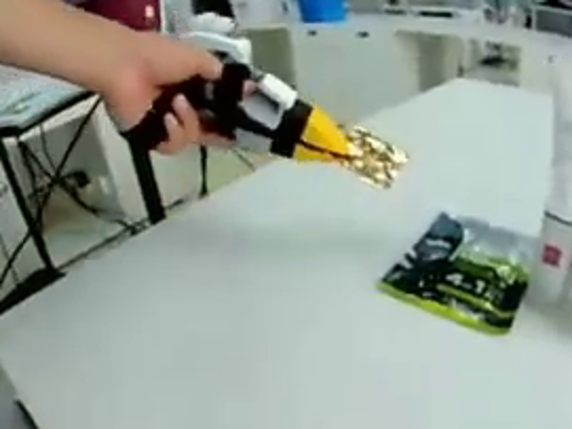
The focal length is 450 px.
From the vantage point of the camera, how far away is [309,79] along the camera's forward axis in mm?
3063

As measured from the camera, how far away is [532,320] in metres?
0.31

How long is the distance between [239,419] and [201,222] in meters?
0.27

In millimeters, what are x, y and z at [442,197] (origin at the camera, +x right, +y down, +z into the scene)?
(181, -24, 498)

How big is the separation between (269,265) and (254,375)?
132 mm

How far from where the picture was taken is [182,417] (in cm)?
25.7

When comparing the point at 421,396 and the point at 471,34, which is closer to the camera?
the point at 421,396

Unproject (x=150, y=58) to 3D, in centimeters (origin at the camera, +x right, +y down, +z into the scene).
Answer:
(-10.2, -12.7, 32.9)

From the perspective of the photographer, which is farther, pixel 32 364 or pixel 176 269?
pixel 176 269

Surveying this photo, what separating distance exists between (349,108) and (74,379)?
9.576ft

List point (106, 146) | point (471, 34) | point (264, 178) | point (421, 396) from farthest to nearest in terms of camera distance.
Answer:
point (471, 34) > point (106, 146) > point (264, 178) > point (421, 396)

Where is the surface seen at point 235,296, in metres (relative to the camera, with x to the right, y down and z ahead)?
(-0.042, 0.068, 0.363)

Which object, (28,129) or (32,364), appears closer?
(32,364)

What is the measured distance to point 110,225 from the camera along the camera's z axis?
2.05 metres

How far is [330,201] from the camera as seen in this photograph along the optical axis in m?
0.50

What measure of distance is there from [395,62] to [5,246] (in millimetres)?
2408

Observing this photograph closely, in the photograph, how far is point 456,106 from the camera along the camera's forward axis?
862 mm

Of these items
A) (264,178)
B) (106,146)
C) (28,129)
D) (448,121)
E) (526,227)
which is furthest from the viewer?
(106,146)

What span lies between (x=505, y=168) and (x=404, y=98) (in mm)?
2353

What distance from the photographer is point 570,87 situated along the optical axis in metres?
0.27

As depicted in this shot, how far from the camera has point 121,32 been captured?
1.022 feet

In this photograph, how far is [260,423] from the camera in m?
0.25

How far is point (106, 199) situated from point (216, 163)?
0.88 metres
